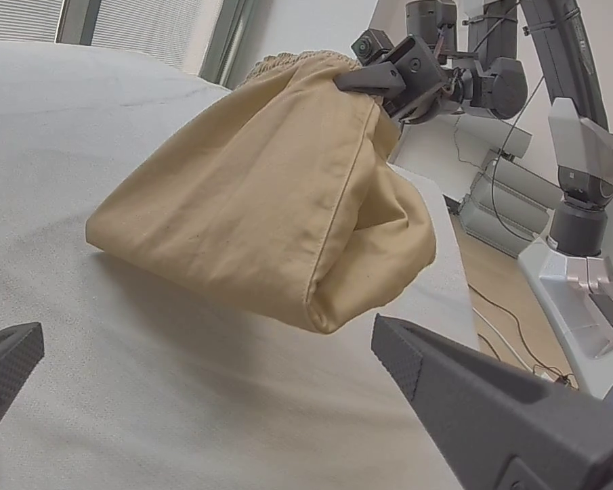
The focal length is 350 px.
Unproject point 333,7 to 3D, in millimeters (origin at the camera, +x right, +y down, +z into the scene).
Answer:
(234, -1364, 1794)

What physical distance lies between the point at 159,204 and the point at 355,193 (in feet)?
0.48

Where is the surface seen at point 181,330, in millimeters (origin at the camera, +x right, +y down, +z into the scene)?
(-100, 75, 284)

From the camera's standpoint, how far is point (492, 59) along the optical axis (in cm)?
35.6

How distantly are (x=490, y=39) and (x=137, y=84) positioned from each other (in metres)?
0.87

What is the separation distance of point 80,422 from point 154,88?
932mm

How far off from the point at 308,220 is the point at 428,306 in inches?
15.27

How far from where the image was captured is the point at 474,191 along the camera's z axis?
2531mm

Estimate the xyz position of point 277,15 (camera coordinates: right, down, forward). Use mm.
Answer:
(-113, -1387, 1856)

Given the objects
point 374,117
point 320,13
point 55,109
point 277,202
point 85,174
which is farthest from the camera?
point 320,13

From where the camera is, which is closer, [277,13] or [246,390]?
[246,390]

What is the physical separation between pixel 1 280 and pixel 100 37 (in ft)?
4.91

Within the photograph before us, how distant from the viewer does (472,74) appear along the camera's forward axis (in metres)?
0.36

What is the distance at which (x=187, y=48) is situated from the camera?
178.4 centimetres

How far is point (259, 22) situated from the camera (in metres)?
1.89

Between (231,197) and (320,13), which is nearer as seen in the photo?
(231,197)

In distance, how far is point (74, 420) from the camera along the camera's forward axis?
7.12 inches

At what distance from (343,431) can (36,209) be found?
34.8 centimetres

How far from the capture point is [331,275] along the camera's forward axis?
182 mm

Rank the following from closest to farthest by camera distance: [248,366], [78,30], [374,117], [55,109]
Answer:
[374,117] < [248,366] < [55,109] < [78,30]

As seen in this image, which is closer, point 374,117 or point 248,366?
point 374,117

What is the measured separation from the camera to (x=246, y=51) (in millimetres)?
1962

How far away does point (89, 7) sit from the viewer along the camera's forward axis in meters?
0.99
